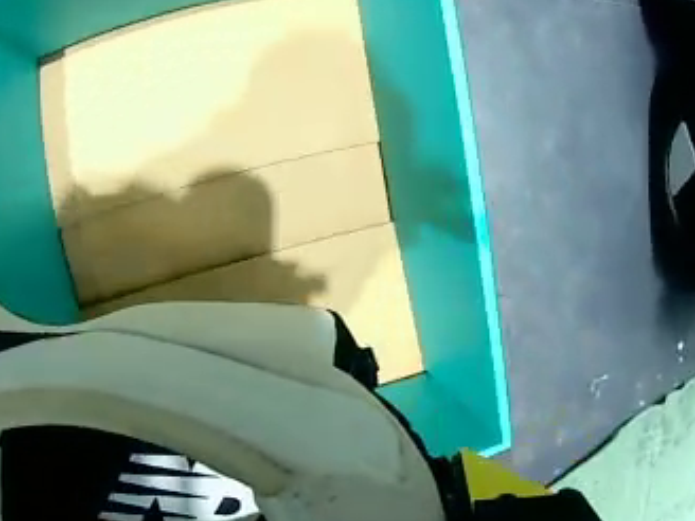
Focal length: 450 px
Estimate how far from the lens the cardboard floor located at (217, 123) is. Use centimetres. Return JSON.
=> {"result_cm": 32.9}
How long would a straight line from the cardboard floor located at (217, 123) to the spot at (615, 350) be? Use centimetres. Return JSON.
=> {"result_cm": 159.4}
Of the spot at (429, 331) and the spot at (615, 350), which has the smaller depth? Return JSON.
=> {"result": "spot at (429, 331)"}
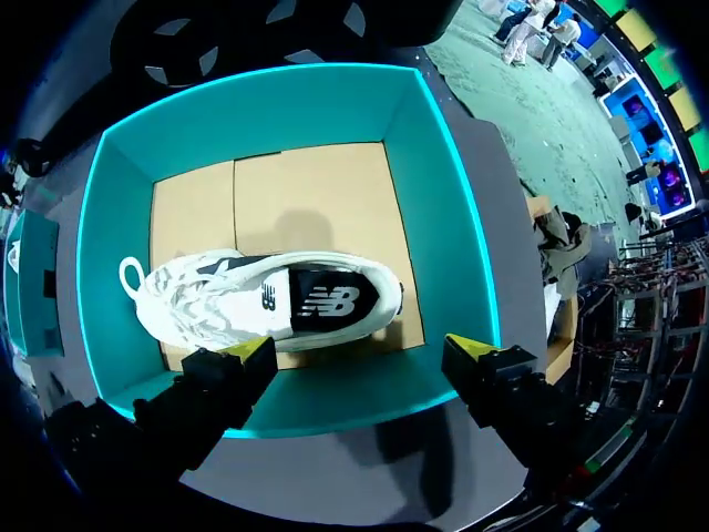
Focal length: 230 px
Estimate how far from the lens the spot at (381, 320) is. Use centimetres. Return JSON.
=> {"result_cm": 15.8}
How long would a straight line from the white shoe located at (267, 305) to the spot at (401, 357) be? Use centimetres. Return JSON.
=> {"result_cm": 15.8}
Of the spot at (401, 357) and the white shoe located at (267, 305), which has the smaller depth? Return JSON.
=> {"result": "white shoe located at (267, 305)"}
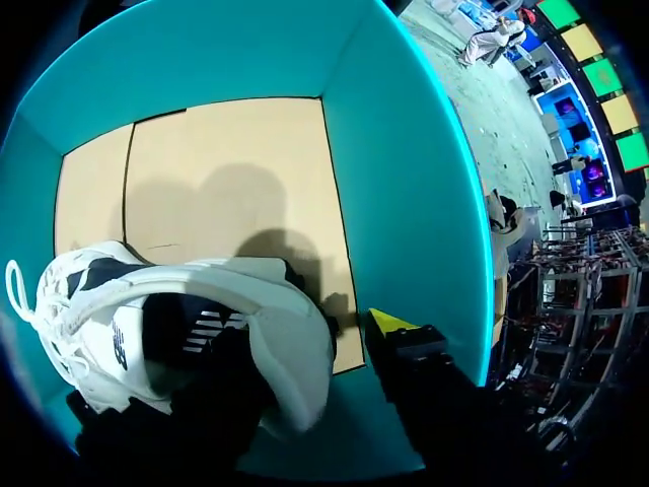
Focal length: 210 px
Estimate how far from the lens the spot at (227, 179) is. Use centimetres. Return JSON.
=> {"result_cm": 16.6}
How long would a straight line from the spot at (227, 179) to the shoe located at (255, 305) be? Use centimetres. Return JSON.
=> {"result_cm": 13.2}
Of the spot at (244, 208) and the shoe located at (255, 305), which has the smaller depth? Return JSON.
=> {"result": "shoe located at (255, 305)"}
